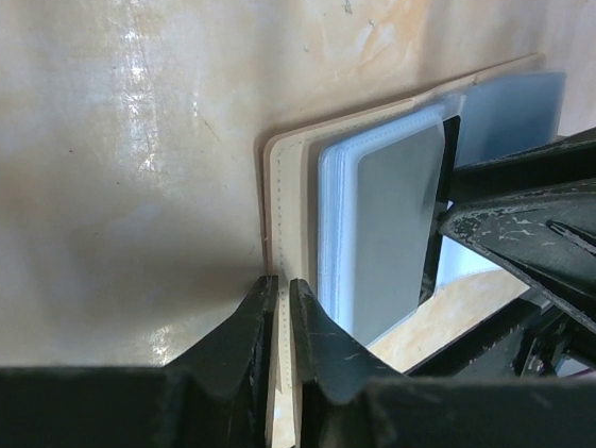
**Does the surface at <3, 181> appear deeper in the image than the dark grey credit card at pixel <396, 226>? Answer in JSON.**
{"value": false}

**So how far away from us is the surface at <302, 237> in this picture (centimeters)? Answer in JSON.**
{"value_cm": 14.9}

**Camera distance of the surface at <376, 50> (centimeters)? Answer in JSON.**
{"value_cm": 14.3}

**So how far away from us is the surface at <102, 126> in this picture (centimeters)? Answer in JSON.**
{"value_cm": 9.7}

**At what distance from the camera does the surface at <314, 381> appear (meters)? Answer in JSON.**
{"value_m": 0.069}

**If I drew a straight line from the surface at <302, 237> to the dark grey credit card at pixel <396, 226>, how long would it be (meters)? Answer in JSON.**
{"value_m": 0.043}

